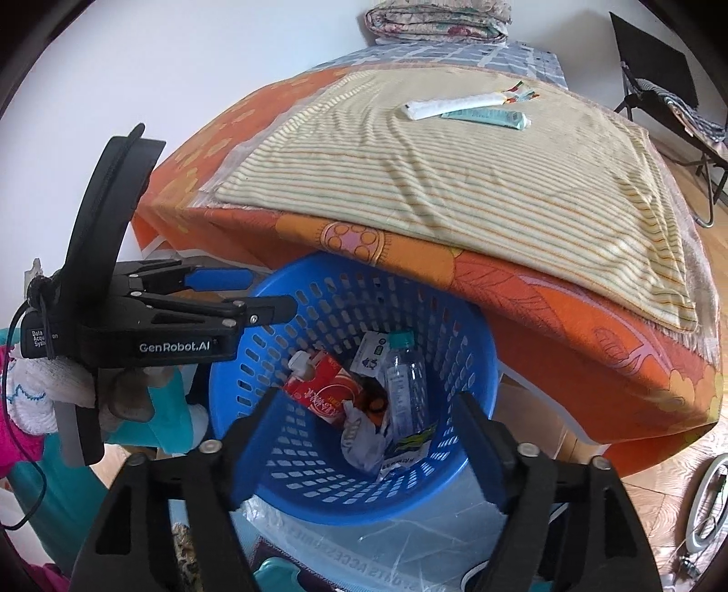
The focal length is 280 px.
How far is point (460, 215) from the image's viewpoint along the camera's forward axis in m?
0.193

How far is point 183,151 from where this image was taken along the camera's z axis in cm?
53.5

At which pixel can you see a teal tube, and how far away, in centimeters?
[487,117], 24.6 centimeters

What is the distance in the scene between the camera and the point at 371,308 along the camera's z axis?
0.355 metres

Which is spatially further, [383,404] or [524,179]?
[383,404]

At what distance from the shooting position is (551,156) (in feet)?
0.686

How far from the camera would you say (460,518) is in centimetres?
32.4

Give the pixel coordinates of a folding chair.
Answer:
[660, 78]

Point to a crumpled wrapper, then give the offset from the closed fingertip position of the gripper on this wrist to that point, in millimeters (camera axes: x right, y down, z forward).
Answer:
[362,440], offset (-7, 138, 241)

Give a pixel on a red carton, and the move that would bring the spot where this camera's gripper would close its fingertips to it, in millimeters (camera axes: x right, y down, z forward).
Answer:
(326,387), offset (-57, 60, 241)

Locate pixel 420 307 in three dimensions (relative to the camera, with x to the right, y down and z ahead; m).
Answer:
(0.060, -0.010, 0.309)

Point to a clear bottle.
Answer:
(403, 383)

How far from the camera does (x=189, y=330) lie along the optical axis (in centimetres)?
10.6

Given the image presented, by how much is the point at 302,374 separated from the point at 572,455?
46.0 cm

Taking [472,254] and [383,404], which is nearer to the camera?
[472,254]

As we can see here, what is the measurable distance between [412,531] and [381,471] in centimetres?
14.1

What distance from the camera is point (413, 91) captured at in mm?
324

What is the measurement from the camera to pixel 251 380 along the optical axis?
0.938 feet

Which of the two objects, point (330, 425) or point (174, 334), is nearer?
point (174, 334)

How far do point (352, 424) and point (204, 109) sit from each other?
1.015 meters

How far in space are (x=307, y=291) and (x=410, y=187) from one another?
16.4cm

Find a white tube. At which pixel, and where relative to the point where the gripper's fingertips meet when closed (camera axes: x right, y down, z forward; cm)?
(455, 107), offset (10.9, -29.4, 13.3)

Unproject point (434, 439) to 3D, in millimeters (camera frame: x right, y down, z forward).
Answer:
(79, 142, 296)
